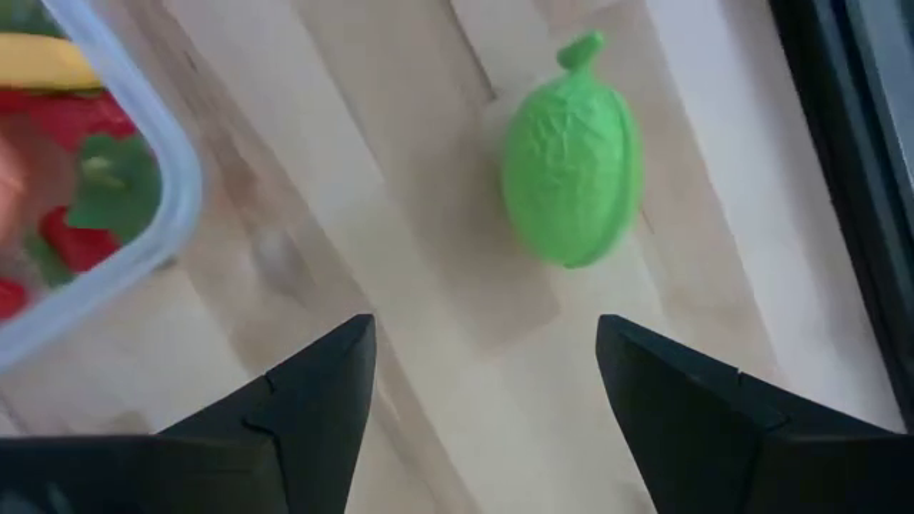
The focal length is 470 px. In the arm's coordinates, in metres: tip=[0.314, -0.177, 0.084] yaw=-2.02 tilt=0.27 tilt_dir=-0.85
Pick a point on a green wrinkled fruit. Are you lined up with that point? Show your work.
Green wrinkled fruit: at (569, 173)
Going straight down, the gripper lands at: (457, 275)
Error right in the image ≈ 0.032 m
Error up in the image ≈ 0.041 m
Image right, in the arm's axes = (cos(yaw), sin(yaw)) = (cos(-2.02), sin(-2.02)) = (-0.434, -0.901)
Image up, in the arm's axes = (-sin(yaw), cos(yaw)) = (0.901, -0.434)
Move = error right * image right + error up * image up = 0.032 * (-0.434, -0.901) + 0.041 * (0.901, -0.434) = (0.023, -0.047) m
Goal = tip + move = (0.314, -0.177) + (0.023, -0.047) = (0.337, -0.224) m
Distance to move = sqrt(0.023^2 + (-0.047)^2) = 0.052 m
Lined up (within 0.02 m)? 0.052 >= 0.02, so no
